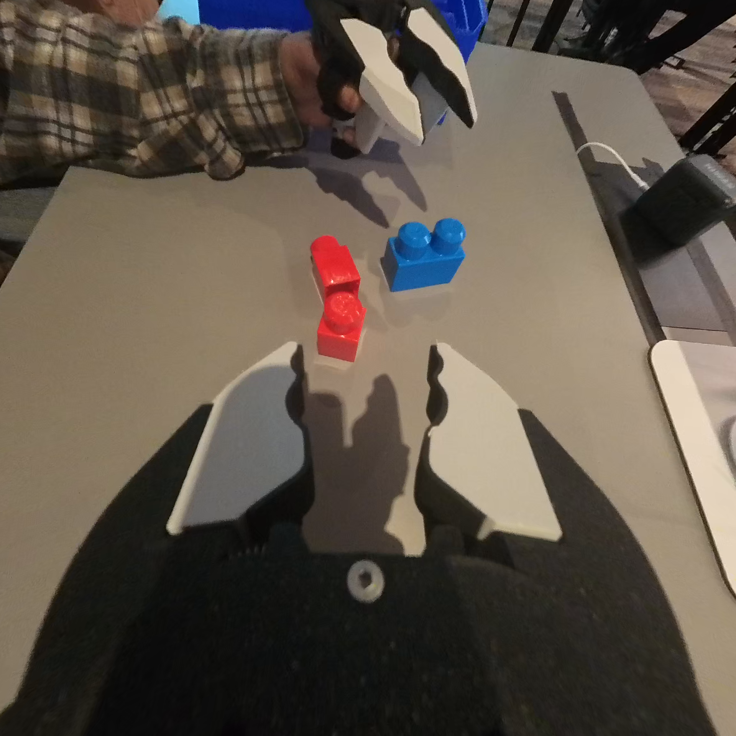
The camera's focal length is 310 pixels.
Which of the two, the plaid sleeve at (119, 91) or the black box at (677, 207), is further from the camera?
black box
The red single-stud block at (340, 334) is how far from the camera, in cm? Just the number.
22.5
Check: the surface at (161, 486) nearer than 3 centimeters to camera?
No
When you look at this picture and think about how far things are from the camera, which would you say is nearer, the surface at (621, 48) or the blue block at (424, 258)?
blue block at (424, 258)
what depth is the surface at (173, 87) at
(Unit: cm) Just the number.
26.2
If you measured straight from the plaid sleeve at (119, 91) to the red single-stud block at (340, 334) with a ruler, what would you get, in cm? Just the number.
28.6
